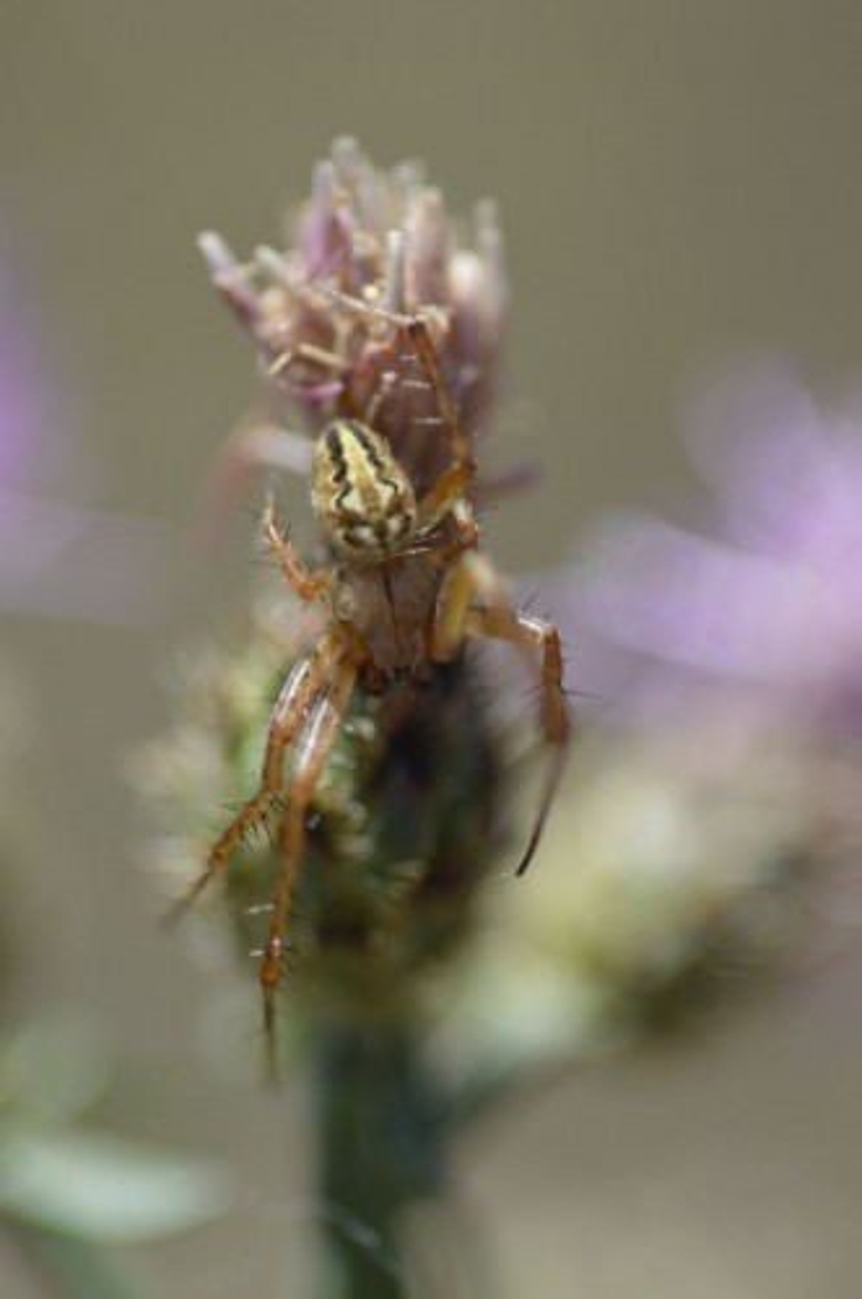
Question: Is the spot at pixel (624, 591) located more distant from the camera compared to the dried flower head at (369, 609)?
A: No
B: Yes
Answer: B: Yes

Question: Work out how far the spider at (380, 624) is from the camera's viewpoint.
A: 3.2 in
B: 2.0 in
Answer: A: 3.2 in

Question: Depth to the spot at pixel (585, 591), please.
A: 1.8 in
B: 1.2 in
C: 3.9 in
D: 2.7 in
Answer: C: 3.9 in

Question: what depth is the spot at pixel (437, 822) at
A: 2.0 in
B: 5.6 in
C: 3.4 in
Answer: C: 3.4 in

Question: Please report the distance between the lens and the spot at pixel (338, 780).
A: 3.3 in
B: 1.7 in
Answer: A: 3.3 in

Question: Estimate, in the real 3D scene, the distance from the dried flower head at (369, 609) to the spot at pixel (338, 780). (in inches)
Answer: 0.2 in.

